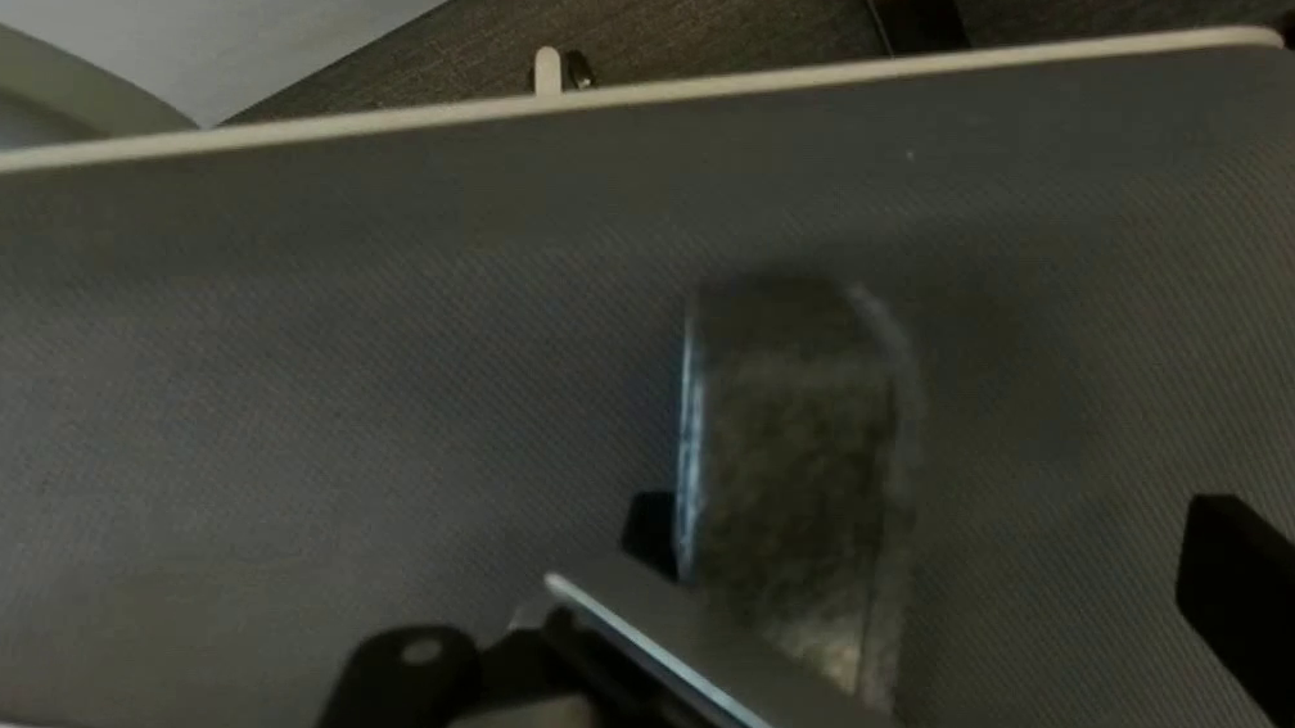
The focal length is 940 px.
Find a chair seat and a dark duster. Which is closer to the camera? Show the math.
Chair seat: pixel (378, 414), depth ~ 16.0 cm
Dark duster: pixel (790, 464), depth ~ 13.2 cm
Depths: 13.2 < 16.0
Closer: dark duster
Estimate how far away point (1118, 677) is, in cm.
19.4
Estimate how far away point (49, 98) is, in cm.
18.7
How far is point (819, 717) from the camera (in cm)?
8.7
